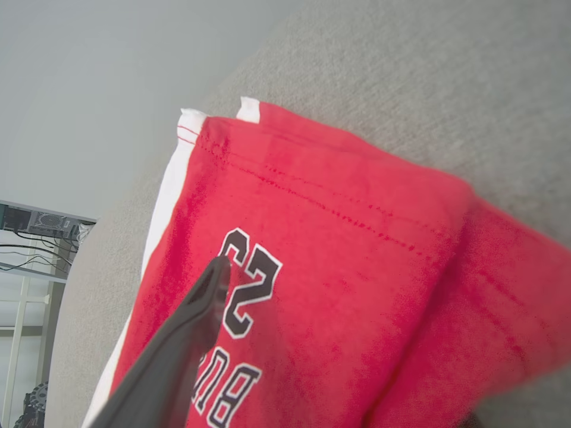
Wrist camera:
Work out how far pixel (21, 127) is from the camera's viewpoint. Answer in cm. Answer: about 54.7 cm
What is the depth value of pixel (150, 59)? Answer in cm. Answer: about 46.7 cm
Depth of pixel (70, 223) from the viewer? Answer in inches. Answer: about 48.8 in
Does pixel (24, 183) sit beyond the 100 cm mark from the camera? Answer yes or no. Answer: no
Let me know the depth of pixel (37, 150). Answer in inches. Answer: about 23.5 in
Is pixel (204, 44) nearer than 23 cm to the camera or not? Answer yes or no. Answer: no
